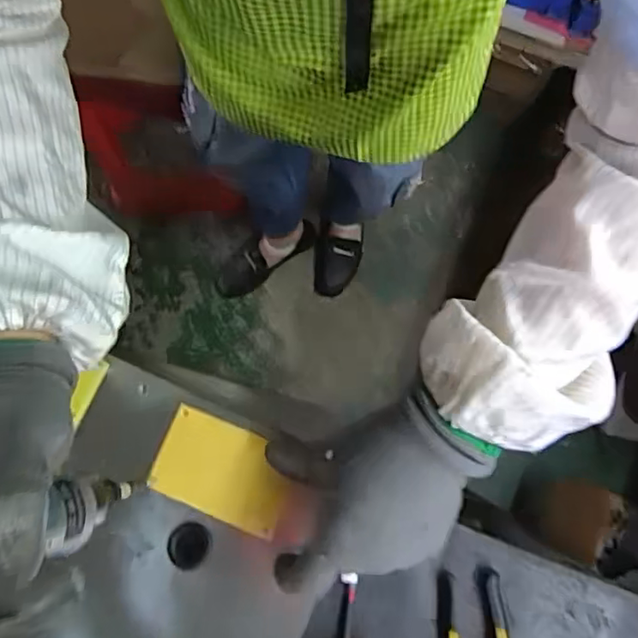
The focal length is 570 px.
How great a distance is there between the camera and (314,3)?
0.462 m

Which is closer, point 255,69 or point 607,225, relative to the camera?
point 607,225

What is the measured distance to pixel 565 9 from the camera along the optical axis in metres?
0.967

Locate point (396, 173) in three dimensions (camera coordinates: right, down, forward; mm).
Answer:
(108, -202, 769)

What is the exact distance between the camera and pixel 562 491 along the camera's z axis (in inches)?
46.37

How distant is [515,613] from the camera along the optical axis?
48.5cm

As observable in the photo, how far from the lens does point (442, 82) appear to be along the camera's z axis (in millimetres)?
592

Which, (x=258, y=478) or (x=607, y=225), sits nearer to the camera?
(x=607, y=225)

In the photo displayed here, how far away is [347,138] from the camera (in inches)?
26.70

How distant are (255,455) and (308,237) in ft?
2.977

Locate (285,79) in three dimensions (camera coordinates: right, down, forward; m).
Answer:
(-0.038, -0.272, 0.628)

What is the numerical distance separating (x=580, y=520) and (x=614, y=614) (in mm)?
731

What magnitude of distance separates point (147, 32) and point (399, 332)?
75.4 centimetres

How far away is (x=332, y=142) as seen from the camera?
2.295 ft

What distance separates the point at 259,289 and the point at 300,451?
0.929 meters

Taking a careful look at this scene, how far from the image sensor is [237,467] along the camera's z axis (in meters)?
0.408

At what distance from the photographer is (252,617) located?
385 mm

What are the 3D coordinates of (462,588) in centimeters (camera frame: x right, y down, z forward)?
(12.1, 22.3, 48.8)

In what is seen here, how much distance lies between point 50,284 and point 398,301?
102.8 centimetres

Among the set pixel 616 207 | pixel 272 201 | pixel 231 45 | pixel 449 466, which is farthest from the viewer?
pixel 272 201

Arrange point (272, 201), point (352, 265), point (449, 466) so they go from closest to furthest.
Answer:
point (449, 466)
point (272, 201)
point (352, 265)

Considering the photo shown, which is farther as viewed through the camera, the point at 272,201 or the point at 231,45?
the point at 272,201

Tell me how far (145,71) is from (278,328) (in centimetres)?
60.5
